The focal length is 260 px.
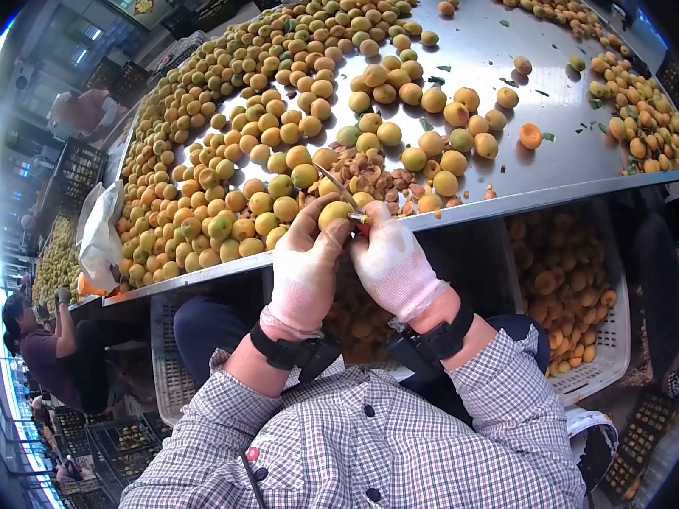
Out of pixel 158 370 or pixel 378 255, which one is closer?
pixel 378 255

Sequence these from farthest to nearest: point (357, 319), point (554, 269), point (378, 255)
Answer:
point (357, 319) > point (554, 269) > point (378, 255)

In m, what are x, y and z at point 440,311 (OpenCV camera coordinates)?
(0.100, 0.056, 0.240)

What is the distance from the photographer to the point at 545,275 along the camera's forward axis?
0.472 metres

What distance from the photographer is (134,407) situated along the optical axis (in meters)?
1.053

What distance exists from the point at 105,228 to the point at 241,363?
631mm

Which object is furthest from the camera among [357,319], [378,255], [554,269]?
[357,319]

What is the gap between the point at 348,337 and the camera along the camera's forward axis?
671 mm

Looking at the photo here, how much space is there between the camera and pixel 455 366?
0.778 ft

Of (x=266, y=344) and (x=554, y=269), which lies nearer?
(x=266, y=344)

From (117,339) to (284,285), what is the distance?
121.9cm

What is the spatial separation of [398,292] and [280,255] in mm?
126

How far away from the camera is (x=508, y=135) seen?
0.380 metres

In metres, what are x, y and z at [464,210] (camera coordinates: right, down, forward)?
(0.181, -0.065, 0.344)

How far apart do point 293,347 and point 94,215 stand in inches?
29.67

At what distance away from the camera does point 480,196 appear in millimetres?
381

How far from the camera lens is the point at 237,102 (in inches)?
26.98

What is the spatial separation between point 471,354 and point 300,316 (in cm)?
18.2

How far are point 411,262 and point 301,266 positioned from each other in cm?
10.8

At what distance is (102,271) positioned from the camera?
0.571 m

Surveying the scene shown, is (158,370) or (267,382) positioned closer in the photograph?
(267,382)

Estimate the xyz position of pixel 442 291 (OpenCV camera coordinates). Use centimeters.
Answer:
(10.5, 3.8, 25.0)

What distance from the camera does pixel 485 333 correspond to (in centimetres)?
24.0
